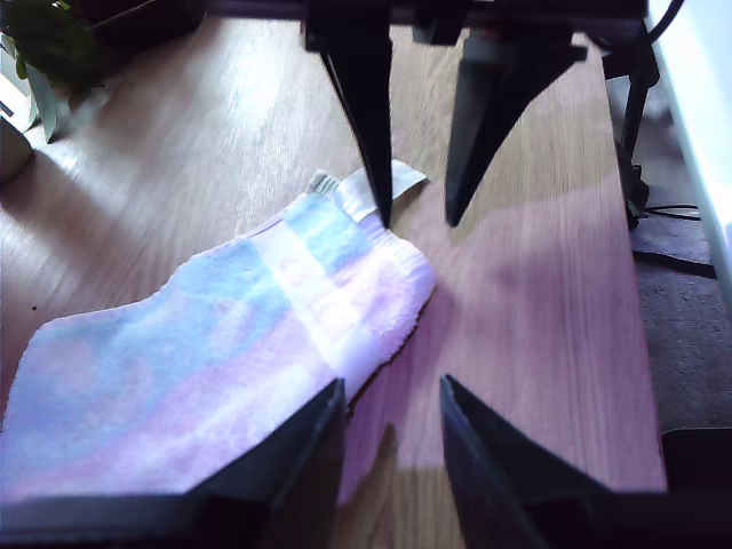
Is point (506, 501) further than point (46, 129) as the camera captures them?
No

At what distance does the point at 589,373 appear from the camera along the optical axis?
0.657 feet

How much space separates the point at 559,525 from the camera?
0.204 feet

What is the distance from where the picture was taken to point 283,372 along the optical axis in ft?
0.779

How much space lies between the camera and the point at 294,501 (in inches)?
3.42

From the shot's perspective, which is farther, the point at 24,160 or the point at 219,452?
the point at 24,160

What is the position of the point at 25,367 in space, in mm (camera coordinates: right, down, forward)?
(-192, 48, 286)

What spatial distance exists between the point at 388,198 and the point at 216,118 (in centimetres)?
26.2

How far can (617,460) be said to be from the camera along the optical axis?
0.180 metres

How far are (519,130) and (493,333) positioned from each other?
0.127 meters

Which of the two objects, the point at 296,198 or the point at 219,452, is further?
the point at 296,198

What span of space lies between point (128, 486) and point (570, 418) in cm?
18.8

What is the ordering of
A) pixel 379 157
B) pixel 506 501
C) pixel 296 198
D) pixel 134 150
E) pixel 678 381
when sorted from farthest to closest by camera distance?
pixel 678 381 > pixel 134 150 > pixel 296 198 > pixel 379 157 > pixel 506 501

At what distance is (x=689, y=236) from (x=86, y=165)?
1086 mm

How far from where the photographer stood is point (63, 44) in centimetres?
50.9

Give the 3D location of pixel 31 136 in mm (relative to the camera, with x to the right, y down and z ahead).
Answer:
(-363, -153, 550)

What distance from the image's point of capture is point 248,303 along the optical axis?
0.889ft

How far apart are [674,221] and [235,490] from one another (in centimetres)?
122.2

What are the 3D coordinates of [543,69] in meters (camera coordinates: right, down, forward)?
(0.061, -0.076, 0.186)

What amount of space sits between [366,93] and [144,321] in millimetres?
183

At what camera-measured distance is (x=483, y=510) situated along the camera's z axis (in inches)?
3.70

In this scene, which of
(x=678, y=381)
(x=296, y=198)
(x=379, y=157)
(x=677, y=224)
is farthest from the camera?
(x=677, y=224)

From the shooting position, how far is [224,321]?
0.883 feet
